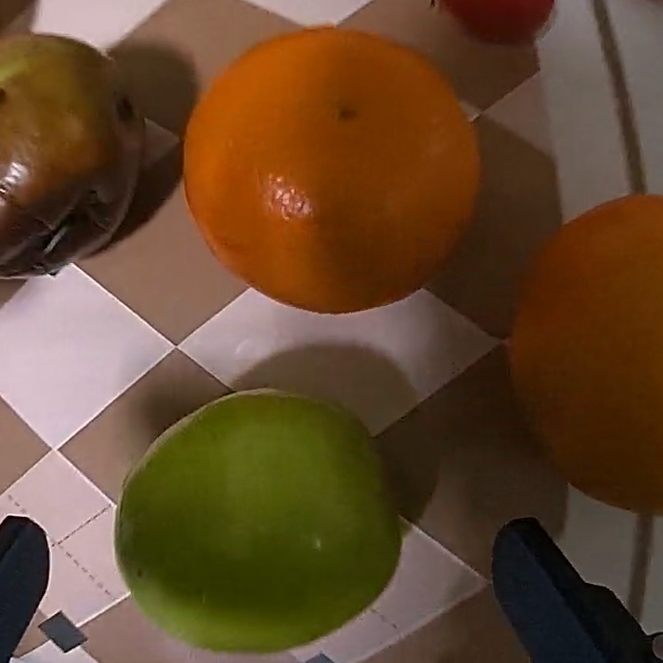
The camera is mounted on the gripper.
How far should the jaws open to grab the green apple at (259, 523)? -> Approx. 55 millimeters.
